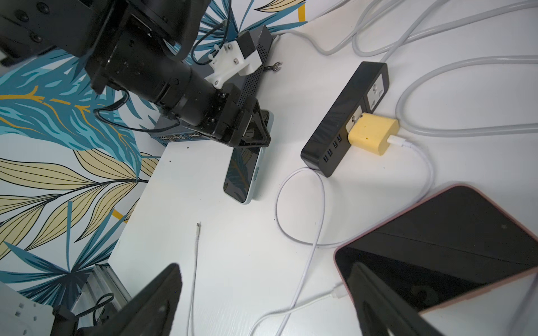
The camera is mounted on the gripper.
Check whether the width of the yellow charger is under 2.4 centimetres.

No

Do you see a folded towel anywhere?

No

